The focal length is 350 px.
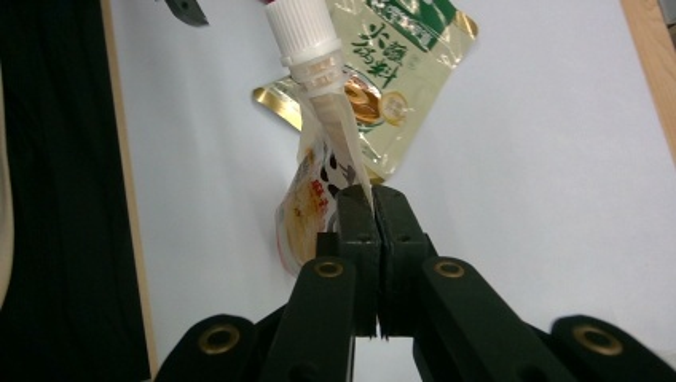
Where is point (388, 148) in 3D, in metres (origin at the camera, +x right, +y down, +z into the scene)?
(0.041, -0.034, 0.281)

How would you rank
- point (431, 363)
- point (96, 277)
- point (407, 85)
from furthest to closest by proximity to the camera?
1. point (407, 85)
2. point (96, 277)
3. point (431, 363)

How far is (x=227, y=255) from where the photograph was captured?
25.1cm

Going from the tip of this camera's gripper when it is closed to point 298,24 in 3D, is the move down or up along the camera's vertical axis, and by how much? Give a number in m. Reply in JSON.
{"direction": "up", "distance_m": 0.051}

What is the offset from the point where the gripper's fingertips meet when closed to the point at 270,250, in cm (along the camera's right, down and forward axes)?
(-5.9, 3.8, 14.5)

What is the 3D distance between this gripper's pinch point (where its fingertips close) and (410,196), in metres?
0.182

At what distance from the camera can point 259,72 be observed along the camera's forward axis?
280mm

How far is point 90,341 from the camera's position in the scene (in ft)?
0.798

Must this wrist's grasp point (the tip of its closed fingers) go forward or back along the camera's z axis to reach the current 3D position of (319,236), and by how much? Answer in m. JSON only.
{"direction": "back", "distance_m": 0.019}

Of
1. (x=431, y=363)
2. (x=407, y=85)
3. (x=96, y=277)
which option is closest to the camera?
(x=431, y=363)

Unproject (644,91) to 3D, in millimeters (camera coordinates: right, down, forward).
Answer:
(319, -103, 357)

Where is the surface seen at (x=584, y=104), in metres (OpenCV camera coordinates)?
(0.244, -0.085, 0.339)

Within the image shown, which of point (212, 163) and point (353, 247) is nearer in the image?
point (353, 247)

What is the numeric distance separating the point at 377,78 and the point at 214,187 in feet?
0.509

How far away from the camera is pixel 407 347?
265 mm

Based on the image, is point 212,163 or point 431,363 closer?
point 431,363

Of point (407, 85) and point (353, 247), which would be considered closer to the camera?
point (353, 247)

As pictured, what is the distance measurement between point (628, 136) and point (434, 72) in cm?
21.3

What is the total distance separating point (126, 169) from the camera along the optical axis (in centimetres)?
25.0

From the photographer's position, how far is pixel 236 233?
0.255 m

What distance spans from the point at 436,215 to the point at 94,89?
0.939 feet

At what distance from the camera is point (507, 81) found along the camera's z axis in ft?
1.070

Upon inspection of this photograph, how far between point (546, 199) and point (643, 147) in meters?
0.132

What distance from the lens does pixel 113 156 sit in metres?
0.254

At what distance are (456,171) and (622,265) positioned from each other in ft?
0.594

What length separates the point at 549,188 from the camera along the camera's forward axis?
0.314 m

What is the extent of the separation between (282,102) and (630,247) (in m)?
0.342
